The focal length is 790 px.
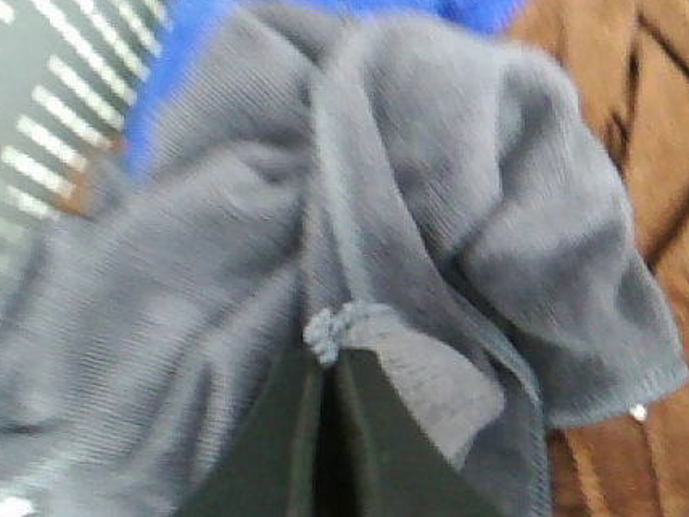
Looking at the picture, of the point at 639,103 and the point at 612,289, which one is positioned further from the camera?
the point at 639,103

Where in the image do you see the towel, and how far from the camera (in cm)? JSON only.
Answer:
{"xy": [454, 171], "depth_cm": 19.5}

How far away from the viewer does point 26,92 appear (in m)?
0.228

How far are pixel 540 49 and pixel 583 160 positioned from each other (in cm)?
5.4

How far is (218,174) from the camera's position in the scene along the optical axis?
19.6 centimetres

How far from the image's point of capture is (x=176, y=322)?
0.693 feet

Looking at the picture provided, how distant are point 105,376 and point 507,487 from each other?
109 millimetres

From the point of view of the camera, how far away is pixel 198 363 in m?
0.202

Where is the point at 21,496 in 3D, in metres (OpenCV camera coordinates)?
(-0.094, 0.069, 0.237)

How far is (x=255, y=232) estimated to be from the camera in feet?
0.655

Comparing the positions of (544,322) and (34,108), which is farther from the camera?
(34,108)

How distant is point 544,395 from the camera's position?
213 millimetres

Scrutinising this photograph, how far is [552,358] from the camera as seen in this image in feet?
0.690

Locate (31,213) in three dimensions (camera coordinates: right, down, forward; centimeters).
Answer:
(-10.1, -1.5, 25.4)

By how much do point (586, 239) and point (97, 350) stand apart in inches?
5.19

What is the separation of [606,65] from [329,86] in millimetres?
91

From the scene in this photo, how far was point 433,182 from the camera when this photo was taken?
0.197m
